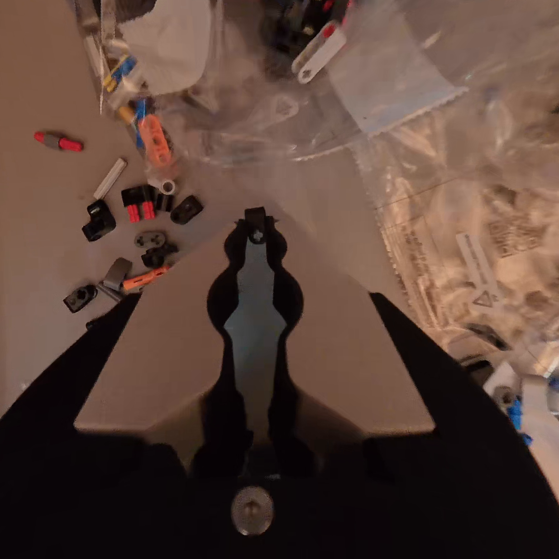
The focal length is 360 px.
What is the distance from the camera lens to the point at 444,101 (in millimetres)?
158

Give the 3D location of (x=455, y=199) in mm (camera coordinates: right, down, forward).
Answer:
(78, -37, 168)

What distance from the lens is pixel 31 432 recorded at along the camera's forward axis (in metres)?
0.061

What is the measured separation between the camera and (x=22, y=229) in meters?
0.178

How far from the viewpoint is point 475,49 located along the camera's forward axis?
158mm

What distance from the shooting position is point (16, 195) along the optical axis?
0.579 ft

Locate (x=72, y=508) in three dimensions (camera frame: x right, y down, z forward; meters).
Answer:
(-0.028, 0.031, 0.050)

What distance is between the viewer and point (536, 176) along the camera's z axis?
0.161 m

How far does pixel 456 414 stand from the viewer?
2.76 inches

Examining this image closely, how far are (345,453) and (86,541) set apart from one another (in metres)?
0.038

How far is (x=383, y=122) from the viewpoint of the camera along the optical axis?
0.163 m

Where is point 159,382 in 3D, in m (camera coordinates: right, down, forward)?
(-0.024, 0.020, 0.071)

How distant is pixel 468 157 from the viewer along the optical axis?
6.49 inches

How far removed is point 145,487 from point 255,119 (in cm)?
16.0
